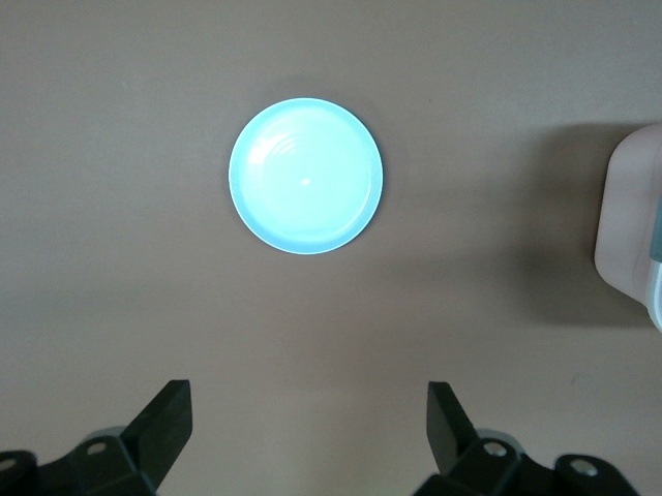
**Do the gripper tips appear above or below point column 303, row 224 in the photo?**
Below

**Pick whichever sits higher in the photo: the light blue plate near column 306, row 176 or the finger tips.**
The light blue plate near column 306, row 176

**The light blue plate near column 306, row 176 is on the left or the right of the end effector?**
Left

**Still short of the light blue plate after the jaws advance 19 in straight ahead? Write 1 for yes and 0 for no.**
0

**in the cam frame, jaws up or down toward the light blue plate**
Up

